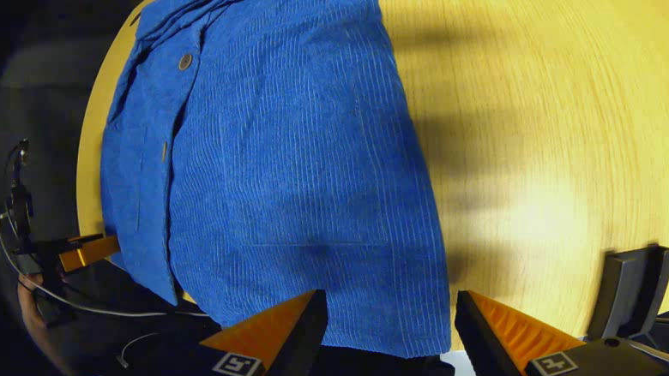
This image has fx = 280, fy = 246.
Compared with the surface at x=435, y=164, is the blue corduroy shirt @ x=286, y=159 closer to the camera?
no

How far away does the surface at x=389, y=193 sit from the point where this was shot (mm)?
about 154 mm

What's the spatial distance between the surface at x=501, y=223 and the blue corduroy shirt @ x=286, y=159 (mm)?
about 143 mm

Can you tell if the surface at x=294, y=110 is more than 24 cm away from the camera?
no

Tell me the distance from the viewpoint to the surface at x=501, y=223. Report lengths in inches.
about 5.4 in

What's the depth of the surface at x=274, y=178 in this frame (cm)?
about 18.5 cm

